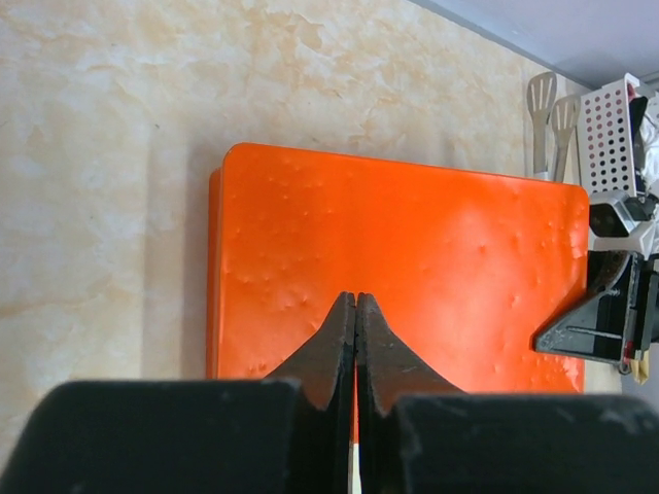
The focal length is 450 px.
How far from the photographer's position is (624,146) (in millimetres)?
650

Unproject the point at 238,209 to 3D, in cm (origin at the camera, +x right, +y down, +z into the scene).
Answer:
(-5.7, -2.4, 28.6)

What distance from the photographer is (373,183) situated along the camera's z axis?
1.052 feet

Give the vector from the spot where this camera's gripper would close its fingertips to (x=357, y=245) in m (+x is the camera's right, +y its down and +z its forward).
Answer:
(0.011, -0.020, 0.167)

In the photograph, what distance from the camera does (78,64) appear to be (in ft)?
0.97

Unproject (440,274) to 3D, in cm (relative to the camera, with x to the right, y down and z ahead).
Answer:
(8.5, 2.1, 33.7)

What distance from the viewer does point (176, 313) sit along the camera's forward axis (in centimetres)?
32.2

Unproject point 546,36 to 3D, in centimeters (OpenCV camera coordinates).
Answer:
(31.8, -30.9, 62.9)

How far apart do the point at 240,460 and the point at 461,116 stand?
1.827 ft

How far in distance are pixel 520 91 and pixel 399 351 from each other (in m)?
0.64

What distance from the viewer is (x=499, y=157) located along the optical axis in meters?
0.58

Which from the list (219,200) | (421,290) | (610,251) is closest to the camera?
(219,200)

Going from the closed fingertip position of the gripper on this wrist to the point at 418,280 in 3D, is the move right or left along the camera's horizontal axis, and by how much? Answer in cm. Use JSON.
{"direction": "right", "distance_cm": 5.8}

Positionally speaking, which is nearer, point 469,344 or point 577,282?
point 469,344

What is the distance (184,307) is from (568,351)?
1.027 feet

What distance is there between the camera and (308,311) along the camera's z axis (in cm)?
29.8

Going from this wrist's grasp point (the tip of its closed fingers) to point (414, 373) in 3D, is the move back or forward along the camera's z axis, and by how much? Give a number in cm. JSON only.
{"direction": "back", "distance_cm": 6.5}

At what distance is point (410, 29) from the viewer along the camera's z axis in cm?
48.9

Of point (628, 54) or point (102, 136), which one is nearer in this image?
point (102, 136)

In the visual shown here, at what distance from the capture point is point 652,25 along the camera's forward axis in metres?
0.60

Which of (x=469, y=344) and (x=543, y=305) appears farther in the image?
(x=543, y=305)

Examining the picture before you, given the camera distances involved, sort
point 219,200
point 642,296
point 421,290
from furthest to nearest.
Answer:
point 642,296 → point 421,290 → point 219,200

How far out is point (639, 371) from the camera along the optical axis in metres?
0.70

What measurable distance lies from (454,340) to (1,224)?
1.010 feet

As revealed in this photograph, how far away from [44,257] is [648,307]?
45.6cm

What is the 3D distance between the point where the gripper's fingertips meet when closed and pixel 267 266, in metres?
0.15

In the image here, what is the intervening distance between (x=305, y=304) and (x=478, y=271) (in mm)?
145
